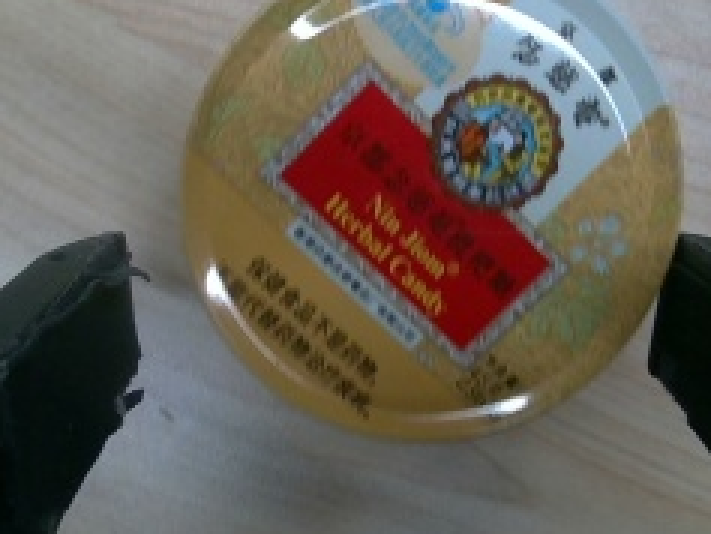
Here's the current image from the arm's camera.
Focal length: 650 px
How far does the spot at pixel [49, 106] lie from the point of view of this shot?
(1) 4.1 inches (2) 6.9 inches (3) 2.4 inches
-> (1) 4.1 inches
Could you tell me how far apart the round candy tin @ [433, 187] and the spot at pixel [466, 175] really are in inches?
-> 0.2 inches.
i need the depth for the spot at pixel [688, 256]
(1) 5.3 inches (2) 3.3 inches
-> (2) 3.3 inches
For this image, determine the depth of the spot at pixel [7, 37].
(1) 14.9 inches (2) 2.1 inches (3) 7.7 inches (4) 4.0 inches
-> (4) 4.0 inches
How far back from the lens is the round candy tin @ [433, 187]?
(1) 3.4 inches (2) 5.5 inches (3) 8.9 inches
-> (1) 3.4 inches
